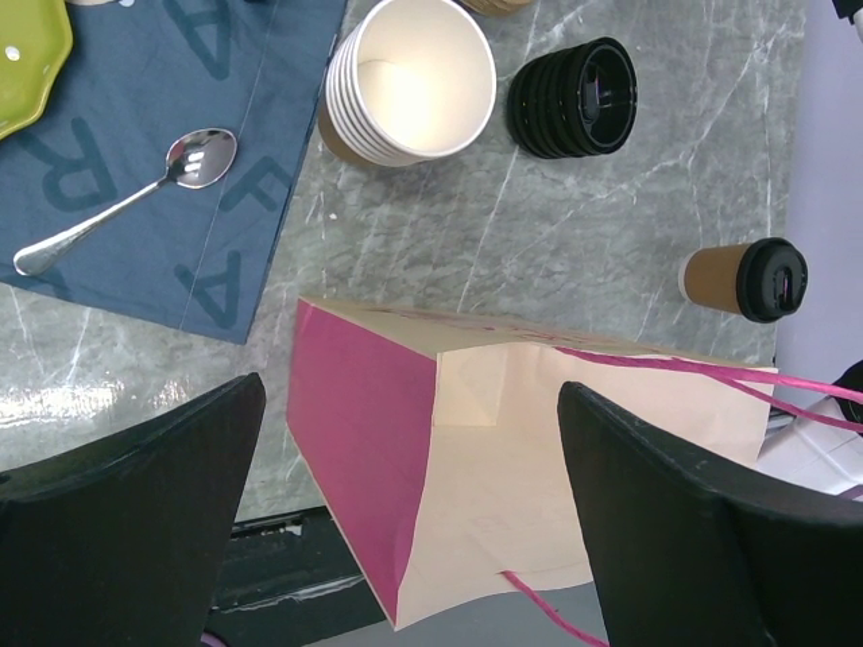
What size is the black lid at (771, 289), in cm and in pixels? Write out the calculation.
True size: about 8.4 cm
Endpoints: (771, 237), (771, 321)
Size in the image = 321 - 237 = 84 px
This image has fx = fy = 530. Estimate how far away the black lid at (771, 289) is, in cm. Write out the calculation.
Depth = focal length * true size / size in the image = 530 * 8.4 / 84 = 53.0 cm
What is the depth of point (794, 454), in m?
0.369
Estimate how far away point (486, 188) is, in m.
0.492
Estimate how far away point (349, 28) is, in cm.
42.3
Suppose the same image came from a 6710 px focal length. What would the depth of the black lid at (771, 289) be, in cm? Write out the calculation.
Depth = focal length * true size / size in the image = 6710 * 8.4 / 84 = 671.0 cm
